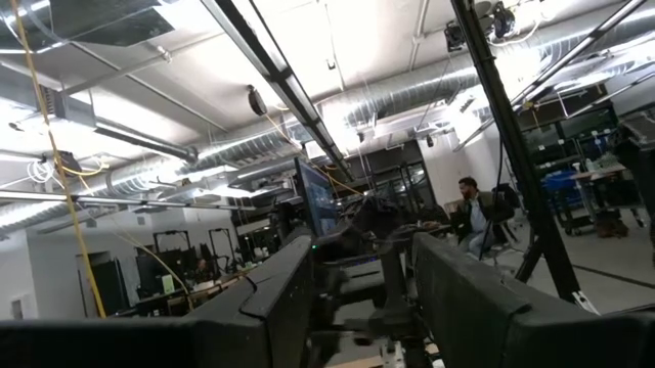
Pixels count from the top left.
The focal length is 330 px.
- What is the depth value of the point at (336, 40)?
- Approx. 2.81 m.
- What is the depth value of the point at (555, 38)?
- Approx. 3.33 m.
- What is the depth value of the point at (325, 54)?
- Approx. 2.95 m.
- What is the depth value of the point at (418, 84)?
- Approx. 3.56 m.
